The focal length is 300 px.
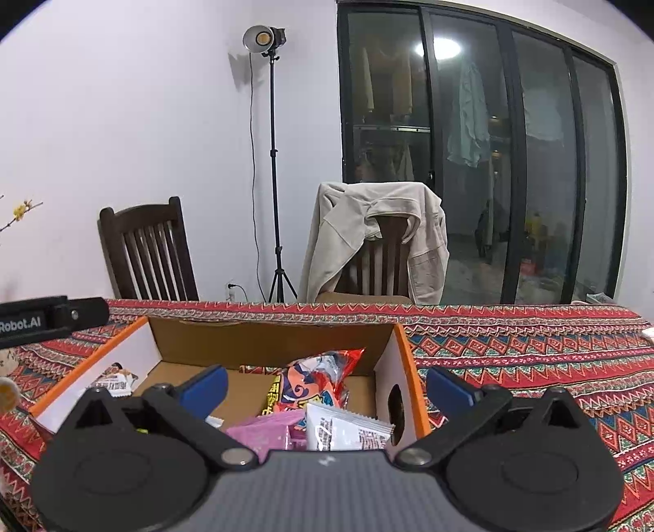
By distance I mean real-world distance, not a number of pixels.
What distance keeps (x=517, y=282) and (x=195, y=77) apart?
225.3 cm

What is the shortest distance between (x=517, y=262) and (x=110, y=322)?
217.2cm

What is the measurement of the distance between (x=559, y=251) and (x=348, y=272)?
173.6 cm

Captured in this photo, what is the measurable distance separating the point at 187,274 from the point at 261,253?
71.2cm

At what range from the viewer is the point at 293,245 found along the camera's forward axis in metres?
1.754

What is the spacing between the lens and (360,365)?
34.5cm

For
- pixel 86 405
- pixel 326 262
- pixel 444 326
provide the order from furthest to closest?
pixel 326 262
pixel 444 326
pixel 86 405

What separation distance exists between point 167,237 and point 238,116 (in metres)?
0.931

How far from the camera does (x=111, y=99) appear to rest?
0.593 m

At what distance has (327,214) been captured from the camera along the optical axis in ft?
3.743

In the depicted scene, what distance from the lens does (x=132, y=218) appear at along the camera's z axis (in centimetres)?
76.6

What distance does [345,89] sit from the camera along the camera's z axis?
5.079 feet

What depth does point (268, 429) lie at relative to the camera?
0.194 meters

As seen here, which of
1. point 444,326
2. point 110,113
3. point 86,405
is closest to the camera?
point 86,405

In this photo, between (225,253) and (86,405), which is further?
(225,253)

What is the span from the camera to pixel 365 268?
1.202 meters

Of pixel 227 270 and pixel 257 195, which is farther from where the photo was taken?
pixel 257 195

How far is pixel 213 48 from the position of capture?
1.084 metres

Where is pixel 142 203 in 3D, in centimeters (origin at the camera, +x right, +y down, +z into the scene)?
(-61.6, -30.7, 84.3)

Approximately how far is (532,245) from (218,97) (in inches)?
86.28

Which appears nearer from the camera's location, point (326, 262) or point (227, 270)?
point (326, 262)

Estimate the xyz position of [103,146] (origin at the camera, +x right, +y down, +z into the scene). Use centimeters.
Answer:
(-64.9, -42.9, 61.8)

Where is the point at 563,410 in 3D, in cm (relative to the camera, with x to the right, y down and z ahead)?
(7.0, 3.4, 6.5)
